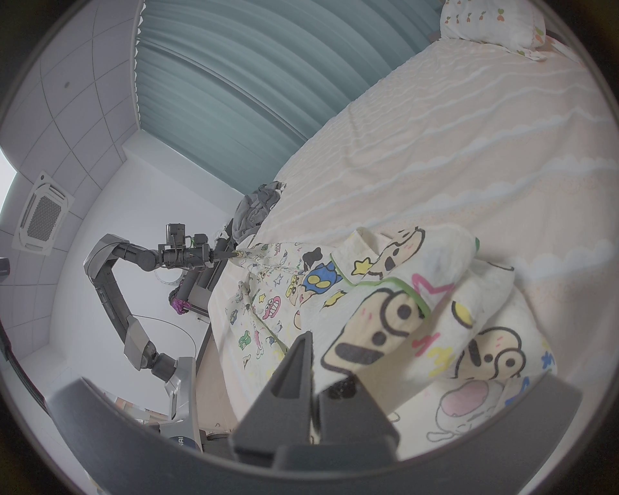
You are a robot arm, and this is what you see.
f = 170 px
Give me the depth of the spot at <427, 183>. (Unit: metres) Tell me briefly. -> The distance from the camera to the spot at <427, 183> is 0.16 m.
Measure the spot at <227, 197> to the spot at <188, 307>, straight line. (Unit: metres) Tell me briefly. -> Taking depth into account, the spot at <227, 197> and the spot at <188, 307> are 1.81 m apart.
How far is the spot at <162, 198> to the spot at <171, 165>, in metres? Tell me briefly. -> A string stretched from the spot at <162, 198> to the spot at <171, 165> would measure 0.55 m.
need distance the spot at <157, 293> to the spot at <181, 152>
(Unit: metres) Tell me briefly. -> The straight-line distance between the spot at <157, 293> and the spot at <181, 152> is 2.25 m.
